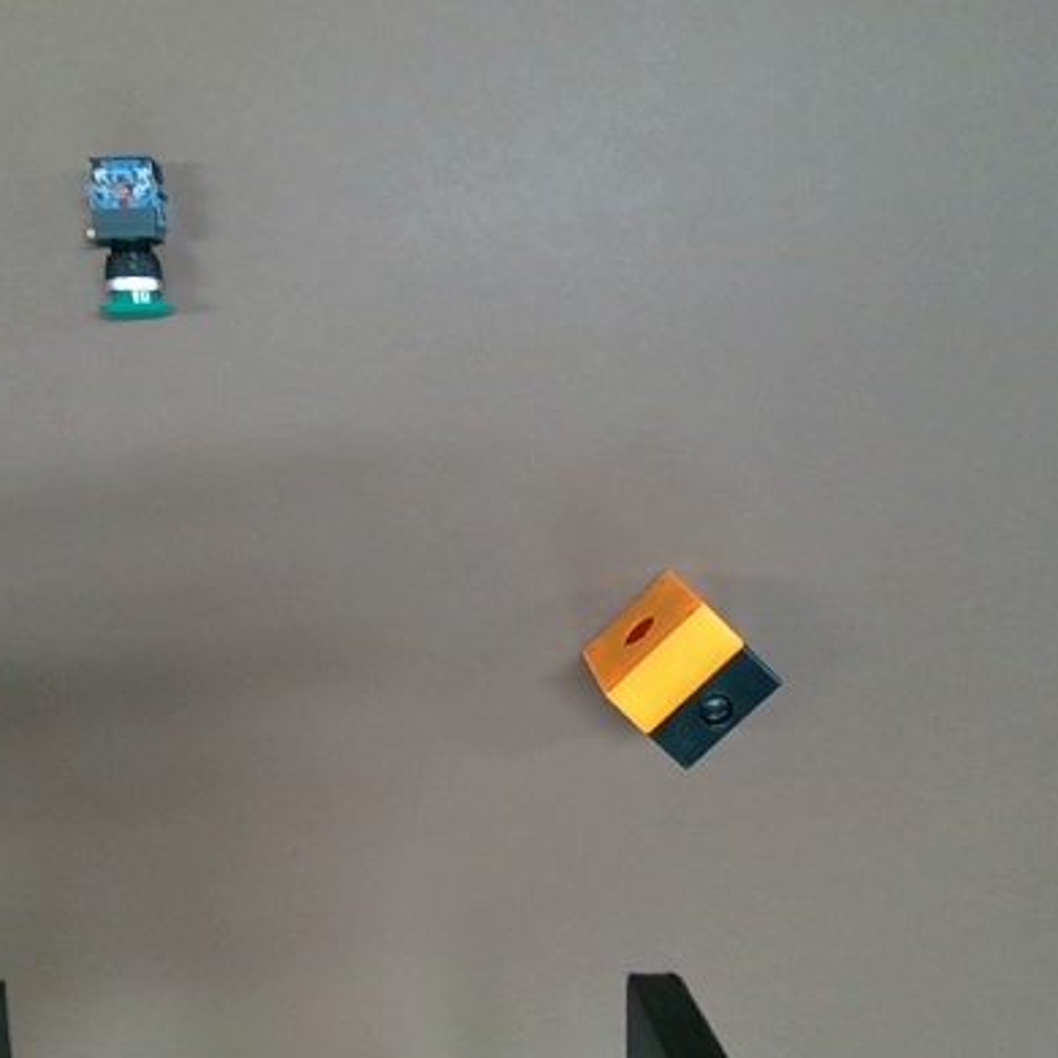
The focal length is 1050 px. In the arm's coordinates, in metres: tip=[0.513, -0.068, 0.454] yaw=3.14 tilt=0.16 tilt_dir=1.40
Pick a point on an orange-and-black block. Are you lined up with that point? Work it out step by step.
Orange-and-black block: at (674, 668)
Where the gripper would land: (382, 501)
Error right in the picture ≈ 0.155 m
Error up in the picture ≈ -0.080 m
Picture right, in the arm's axes = (cos(yaw), sin(yaw)) = (cos(3.14), sin(3.14)) = (-1.000, 0.002)
Picture up, in the arm's axes = (-sin(yaw), cos(yaw)) = (-0.002, -1.000)
Move = error right × picture right + error up × picture up = 0.155 × (-1.000, 0.002) + (-0.080) × (-0.002, -1.000) = (-0.155, 0.080) m
Goal = tip + move = (0.513, -0.068) + (-0.155, 0.080) = (0.358, 0.012) m
Length of the move = √((-0.155)² + 0.080²) = 0.174 m
Lined up (within 0.02 m)? 0.174 ≥ 0.02, so no
